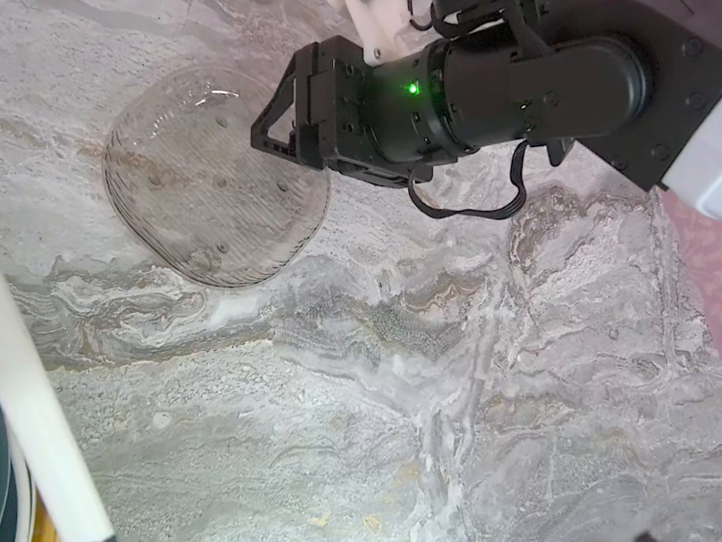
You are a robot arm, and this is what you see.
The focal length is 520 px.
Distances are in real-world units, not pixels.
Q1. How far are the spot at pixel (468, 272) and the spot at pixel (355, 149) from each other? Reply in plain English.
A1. Best guess: 0.199 m.

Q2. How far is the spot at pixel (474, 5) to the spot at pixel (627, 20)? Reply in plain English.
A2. About 0.073 m apart.

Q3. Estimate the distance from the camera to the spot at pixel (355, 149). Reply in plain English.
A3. 0.300 m or so.

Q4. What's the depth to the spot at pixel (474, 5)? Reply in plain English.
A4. It's about 0.237 m away.

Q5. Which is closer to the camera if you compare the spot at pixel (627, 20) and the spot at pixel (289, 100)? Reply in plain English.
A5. The spot at pixel (627, 20) is in front.

